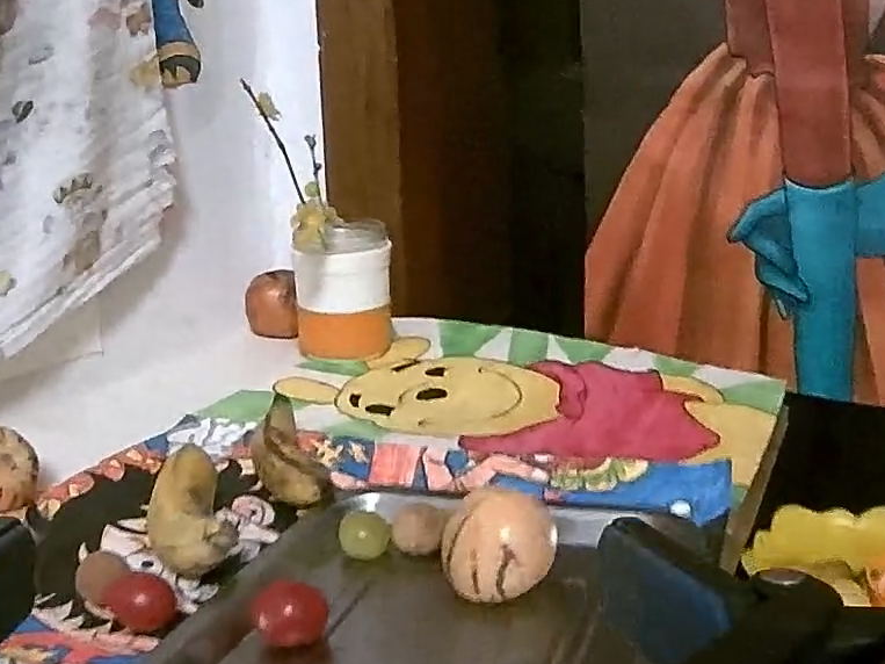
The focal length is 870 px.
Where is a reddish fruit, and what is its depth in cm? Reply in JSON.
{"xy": [271, 303], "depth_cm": 76.9}
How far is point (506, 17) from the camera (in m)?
0.88
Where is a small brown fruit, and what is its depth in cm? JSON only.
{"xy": [415, 526], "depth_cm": 41.7}
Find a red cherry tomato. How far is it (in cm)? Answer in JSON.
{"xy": [290, 611], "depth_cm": 35.0}
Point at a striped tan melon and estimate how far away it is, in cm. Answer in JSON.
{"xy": [498, 545], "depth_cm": 35.9}
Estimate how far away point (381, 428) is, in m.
0.57
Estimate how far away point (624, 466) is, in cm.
44.1
